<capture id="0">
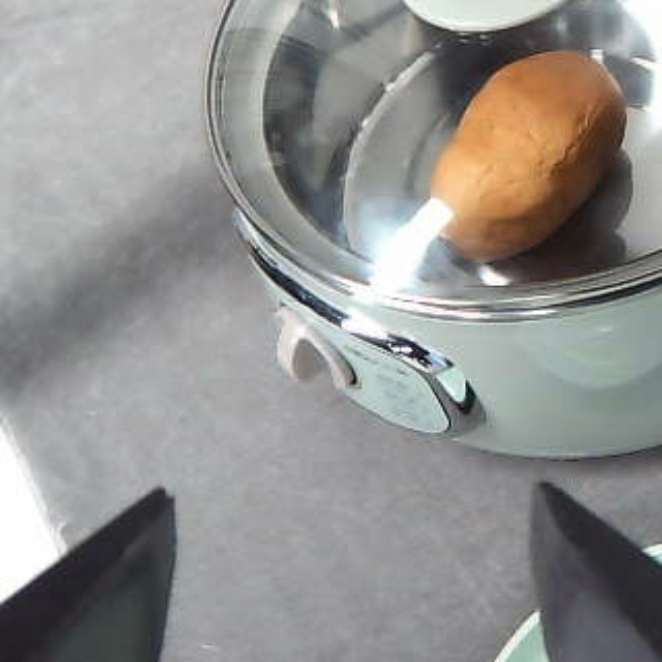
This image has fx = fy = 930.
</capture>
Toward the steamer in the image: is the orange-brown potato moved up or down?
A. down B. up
A.
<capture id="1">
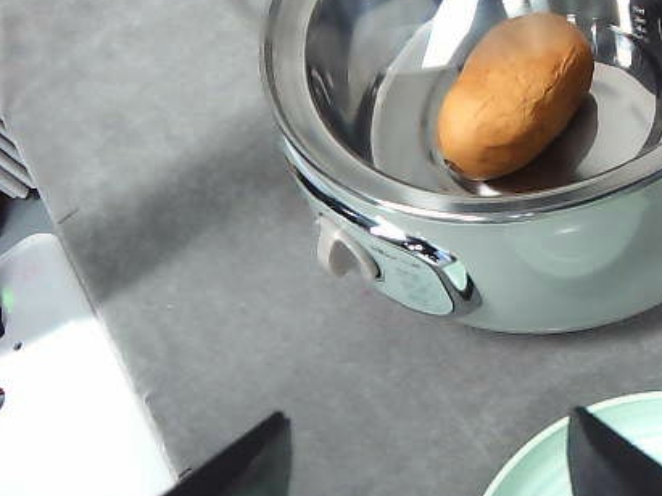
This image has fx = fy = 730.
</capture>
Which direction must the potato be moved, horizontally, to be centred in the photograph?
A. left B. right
A.
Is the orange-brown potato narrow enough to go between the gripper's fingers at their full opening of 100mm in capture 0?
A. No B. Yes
B.
